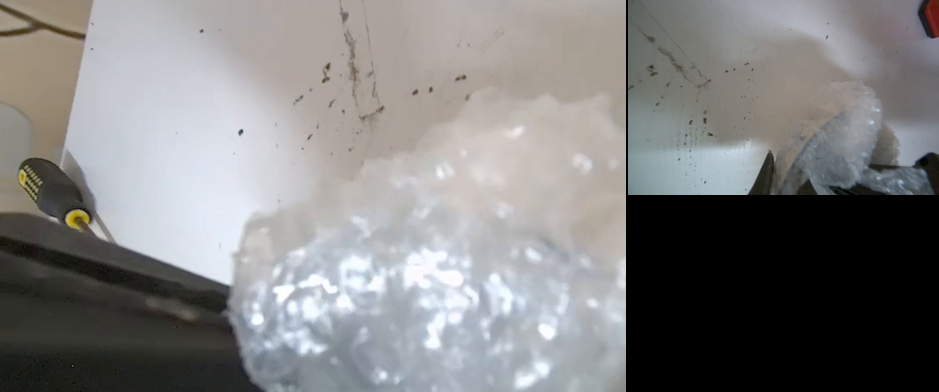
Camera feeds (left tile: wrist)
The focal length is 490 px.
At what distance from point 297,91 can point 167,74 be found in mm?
125

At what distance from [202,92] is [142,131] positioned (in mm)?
73

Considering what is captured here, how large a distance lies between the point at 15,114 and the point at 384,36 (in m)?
0.482

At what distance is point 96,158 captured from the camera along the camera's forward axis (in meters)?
0.383

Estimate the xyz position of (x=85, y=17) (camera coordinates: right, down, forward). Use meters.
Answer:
(-0.202, -0.150, 0.544)

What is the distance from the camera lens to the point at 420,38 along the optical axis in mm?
155

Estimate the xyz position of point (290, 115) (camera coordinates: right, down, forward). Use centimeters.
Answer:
(-0.6, -2.9, 20.7)

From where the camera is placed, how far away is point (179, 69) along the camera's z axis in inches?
11.53

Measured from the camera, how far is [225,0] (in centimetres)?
26.0

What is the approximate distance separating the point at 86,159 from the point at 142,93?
0.095 meters

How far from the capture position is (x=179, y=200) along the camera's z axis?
0.274 meters

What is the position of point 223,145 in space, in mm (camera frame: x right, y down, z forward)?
(-38, -20, 245)

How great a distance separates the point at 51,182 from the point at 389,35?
0.336m

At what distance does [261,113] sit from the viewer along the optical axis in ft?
0.730

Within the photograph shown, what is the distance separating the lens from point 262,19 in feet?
0.757

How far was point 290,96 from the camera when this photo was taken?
0.683ft

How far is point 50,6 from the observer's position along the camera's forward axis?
53.0cm
